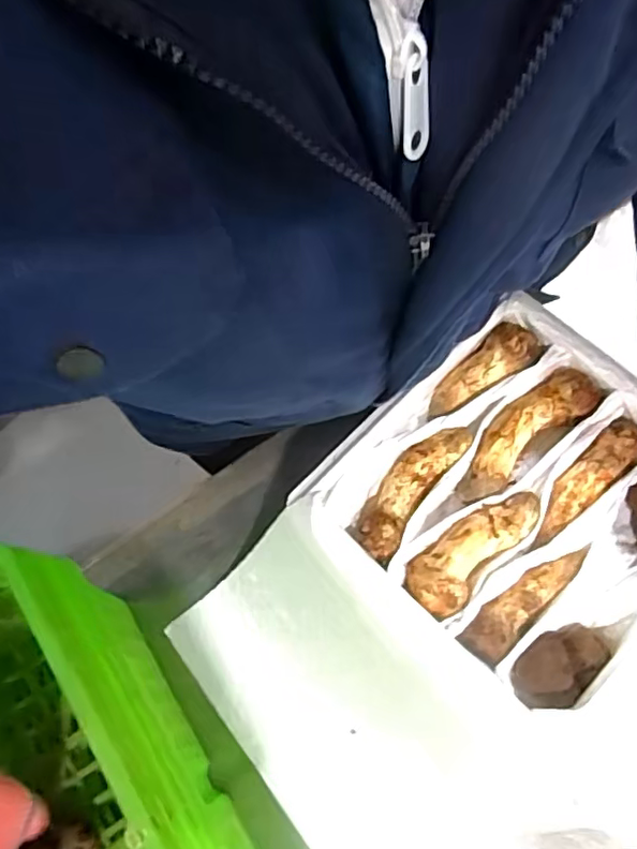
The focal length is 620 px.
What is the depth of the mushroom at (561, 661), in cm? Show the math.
Endpoints: (594, 629), (524, 704)
True span ≈ 6.6 cm
Span in the image = √((594 − 524)² + (704 − 629)²) = 103 px
Distance from the camera = focal length × true span ÷ span in the image = 620 × 6.6 ÷ 103 = 39.7 cm
